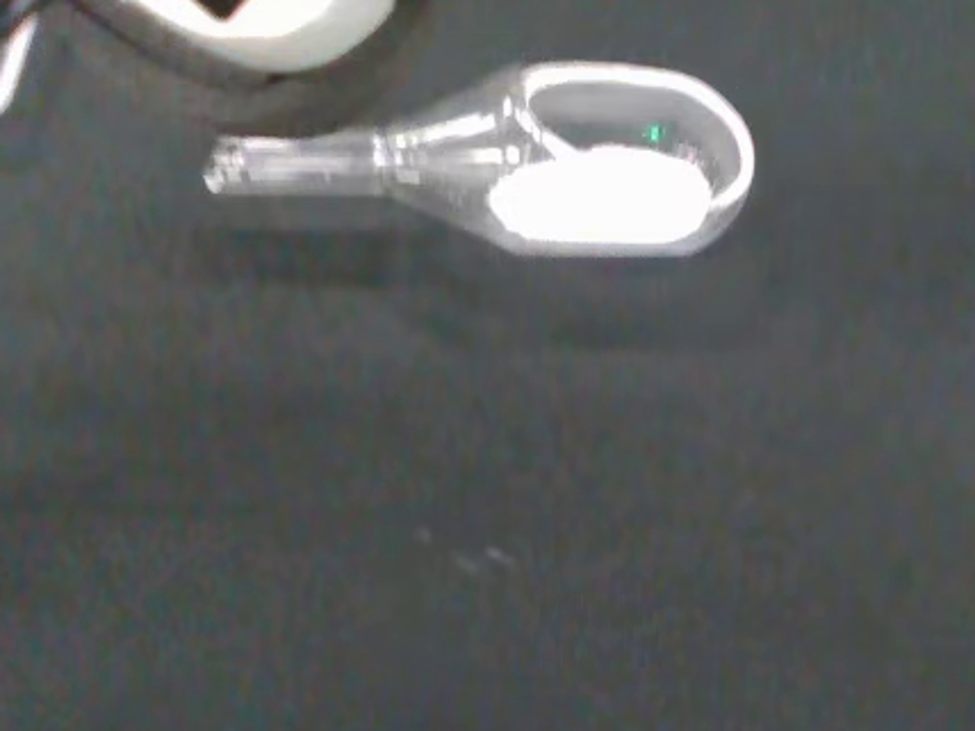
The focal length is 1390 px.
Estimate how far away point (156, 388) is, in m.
0.267
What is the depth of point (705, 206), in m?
0.277
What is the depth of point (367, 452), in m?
0.261
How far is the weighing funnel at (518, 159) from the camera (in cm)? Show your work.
Actual span ≈ 11.4 cm
Endpoints: (208, 159), (752, 159)
Span in pixels = 752 - 208 = 544 px
Depth = focal length · actual span / span in pixels = 1390 · 11.4 / 544 = 29.1 cm
